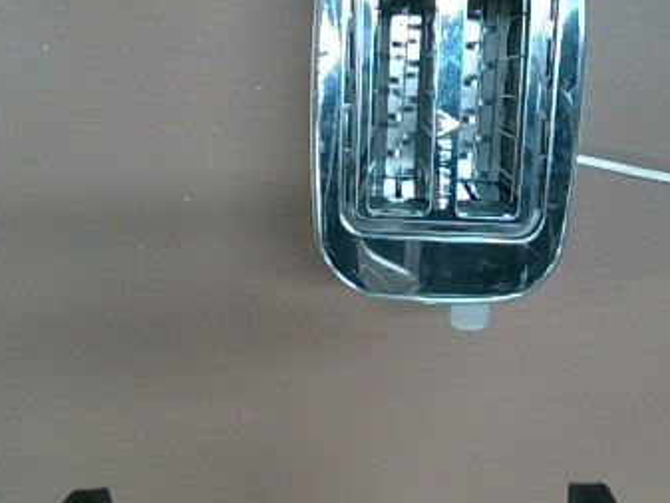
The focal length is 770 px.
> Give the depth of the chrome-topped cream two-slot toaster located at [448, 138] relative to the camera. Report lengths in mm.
~446 millimetres
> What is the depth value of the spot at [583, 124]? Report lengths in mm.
~604 millimetres
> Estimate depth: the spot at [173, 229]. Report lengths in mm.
~649 millimetres
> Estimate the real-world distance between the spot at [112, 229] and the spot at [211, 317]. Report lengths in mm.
~110 millimetres
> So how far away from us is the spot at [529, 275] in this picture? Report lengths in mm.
~455 millimetres
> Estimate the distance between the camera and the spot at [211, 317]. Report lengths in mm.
~664 millimetres
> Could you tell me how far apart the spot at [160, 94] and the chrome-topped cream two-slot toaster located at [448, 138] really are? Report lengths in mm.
~280 millimetres
